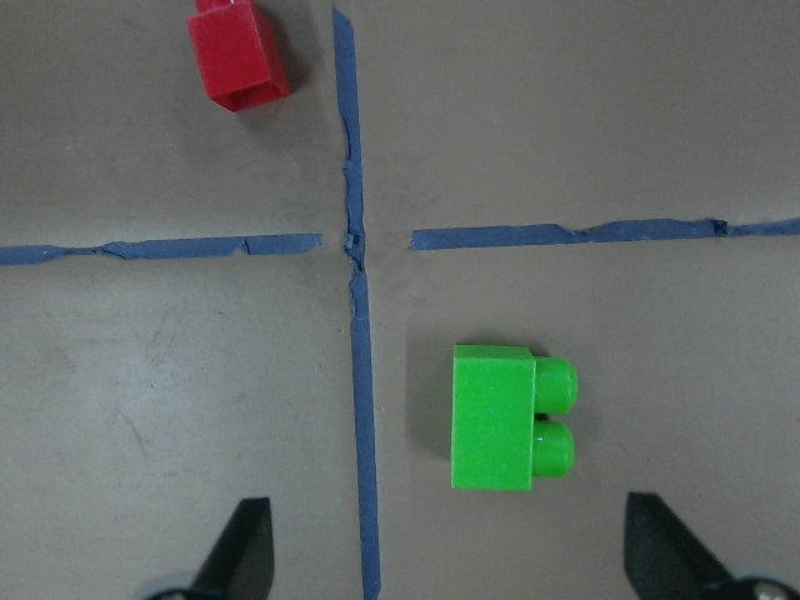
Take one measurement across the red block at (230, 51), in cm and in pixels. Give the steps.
Real size ≈ 3.7 cm
Edges: (198, 61), (275, 39)
Apparent size = √((275 − 198)² + (61 − 39)²) = 80 px
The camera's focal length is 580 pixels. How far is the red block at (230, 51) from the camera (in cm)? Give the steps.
Depth = focal length × real size ÷ apparent size = 580 × 3.7 ÷ 80 = 26.8 cm
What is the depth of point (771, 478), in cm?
29.2
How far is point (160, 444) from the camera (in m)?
0.319
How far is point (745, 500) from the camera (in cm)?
29.5
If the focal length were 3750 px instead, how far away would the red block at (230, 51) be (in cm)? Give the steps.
Depth = focal length × real size ÷ apparent size = 3750 × 3.7 ÷ 80 = 173.4 cm
